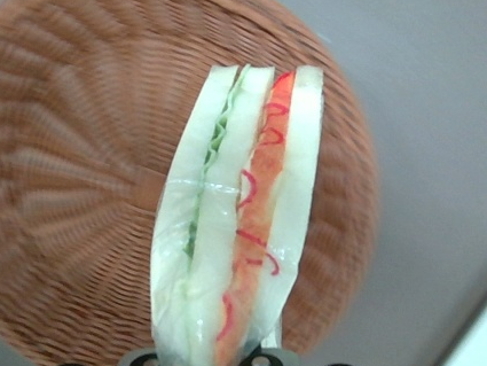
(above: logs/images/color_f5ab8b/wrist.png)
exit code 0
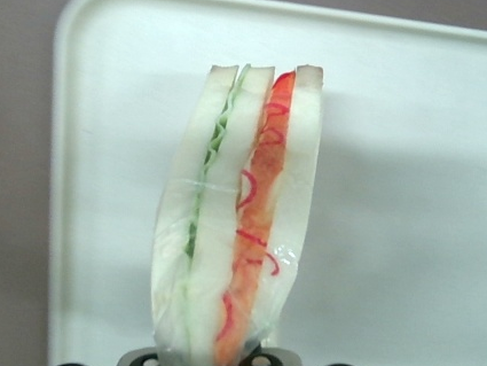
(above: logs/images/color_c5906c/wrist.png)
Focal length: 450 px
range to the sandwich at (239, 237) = 128 mm.
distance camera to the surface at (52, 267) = 266 mm.
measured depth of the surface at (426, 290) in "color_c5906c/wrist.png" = 254 mm.
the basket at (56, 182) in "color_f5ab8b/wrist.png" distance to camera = 332 mm.
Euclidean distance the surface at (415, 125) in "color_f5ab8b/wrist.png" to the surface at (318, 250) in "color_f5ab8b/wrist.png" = 113 mm.
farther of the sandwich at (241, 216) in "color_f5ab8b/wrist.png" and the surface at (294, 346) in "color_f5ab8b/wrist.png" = The surface at (294, 346) in "color_f5ab8b/wrist.png".
